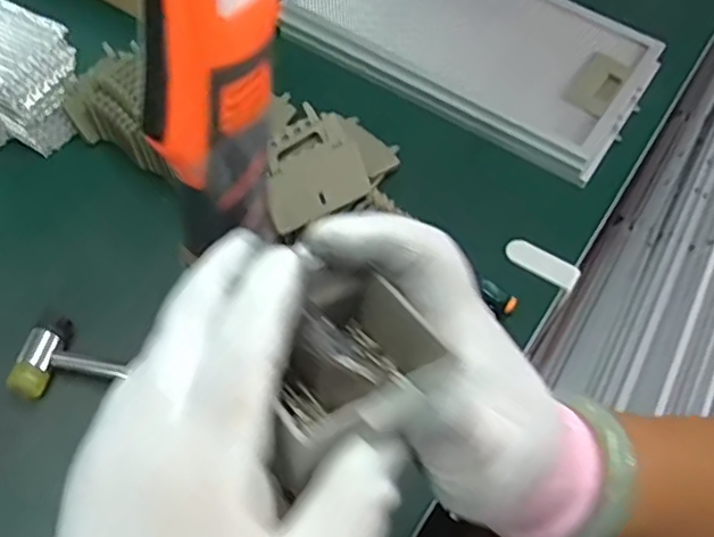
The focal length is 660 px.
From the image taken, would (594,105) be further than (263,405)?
Yes

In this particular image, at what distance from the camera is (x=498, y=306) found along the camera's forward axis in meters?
0.52

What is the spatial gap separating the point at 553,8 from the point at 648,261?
28.2cm

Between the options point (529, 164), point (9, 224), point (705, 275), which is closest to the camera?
point (9, 224)

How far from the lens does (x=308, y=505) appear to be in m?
0.18

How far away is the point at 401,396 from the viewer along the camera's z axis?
0.20 meters

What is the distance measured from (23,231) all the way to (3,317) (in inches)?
3.17

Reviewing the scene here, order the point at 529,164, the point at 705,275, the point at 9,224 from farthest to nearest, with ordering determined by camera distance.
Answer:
the point at 705,275
the point at 529,164
the point at 9,224

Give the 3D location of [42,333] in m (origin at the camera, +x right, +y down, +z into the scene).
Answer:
(-0.220, 0.046, 0.449)

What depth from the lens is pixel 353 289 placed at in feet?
0.76

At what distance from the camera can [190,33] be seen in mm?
198

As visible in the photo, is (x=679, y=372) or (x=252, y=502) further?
(x=679, y=372)

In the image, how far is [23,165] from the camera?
22.17 inches

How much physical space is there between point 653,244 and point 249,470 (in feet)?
2.24

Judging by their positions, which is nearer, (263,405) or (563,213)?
(263,405)

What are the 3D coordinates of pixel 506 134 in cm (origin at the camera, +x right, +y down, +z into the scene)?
(13.3, -11.7, 62.6)

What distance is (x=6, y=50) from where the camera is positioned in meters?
0.54

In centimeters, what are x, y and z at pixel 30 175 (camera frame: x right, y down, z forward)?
(-27.9, -7.7, 56.0)

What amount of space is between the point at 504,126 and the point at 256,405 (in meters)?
0.50

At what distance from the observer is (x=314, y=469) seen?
0.614ft

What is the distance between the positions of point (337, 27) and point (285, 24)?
0.05m

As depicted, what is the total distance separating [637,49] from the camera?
2.272 feet

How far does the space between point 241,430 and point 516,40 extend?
0.65m
